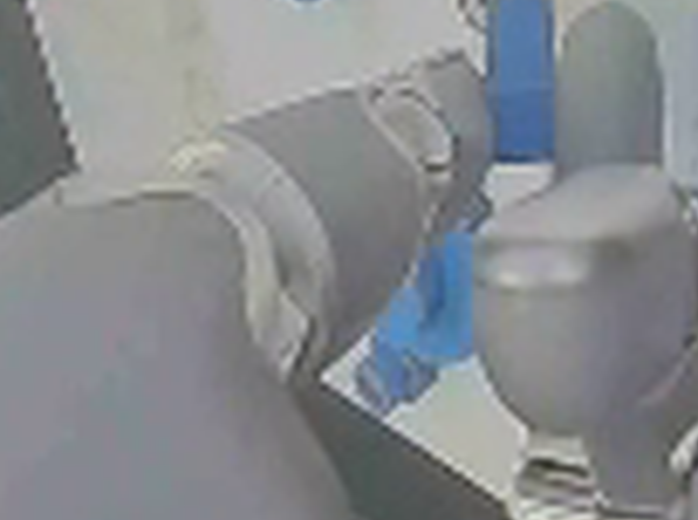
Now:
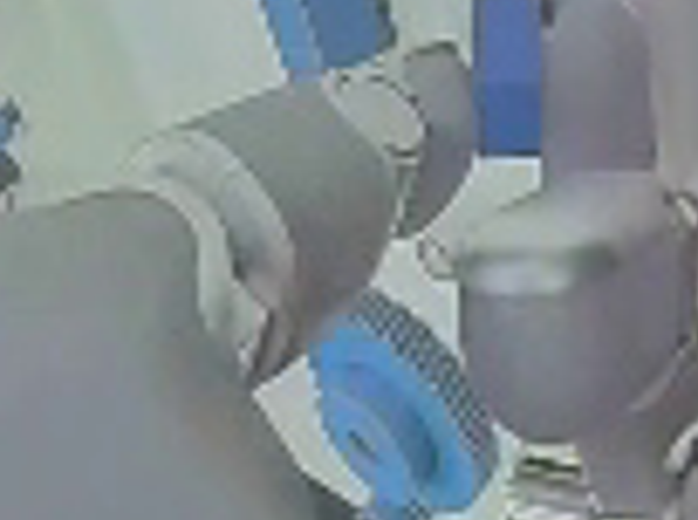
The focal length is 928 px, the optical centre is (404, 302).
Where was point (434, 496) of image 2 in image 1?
[439, 335]
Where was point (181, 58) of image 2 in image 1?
out of view
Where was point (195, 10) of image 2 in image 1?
out of view
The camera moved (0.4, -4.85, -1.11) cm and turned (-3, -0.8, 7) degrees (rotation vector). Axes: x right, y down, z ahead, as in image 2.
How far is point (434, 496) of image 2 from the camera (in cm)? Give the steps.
Same point in image 1: (439, 335)
Lens distortion: too large to triangulate
Depth by eye: about 24.7 cm
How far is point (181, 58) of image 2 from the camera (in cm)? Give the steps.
Same point in image 1: out of view, so can't triangulate
Depth by eye: about 23.4 cm
